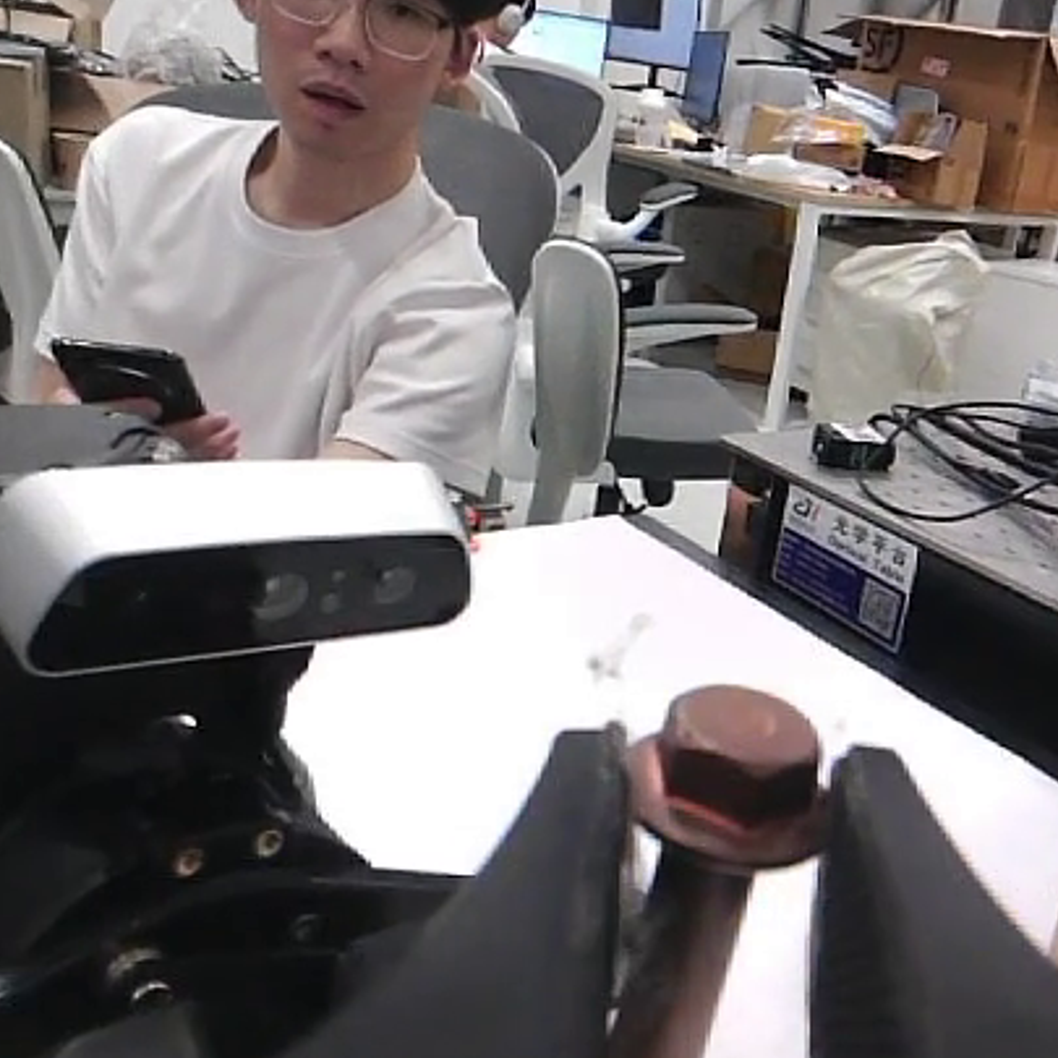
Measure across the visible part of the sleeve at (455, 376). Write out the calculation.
Physical size ≈ 10.6 cm
Edges: (375, 346), (505, 395)
Apparent size = √((505 − 375)² + (395 − 346)²) = 139 px
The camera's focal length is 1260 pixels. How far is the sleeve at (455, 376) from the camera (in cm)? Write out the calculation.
Depth = focal length × physical size / apparent size = 1260 × 10.6 / 139 = 96.1 cm
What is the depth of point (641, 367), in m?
2.534
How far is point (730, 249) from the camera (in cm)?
368.3
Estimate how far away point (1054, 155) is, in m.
3.531
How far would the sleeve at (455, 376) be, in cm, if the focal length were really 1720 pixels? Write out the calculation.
Depth = focal length × physical size / apparent size = 1720 × 10.6 / 139 = 131.2 cm
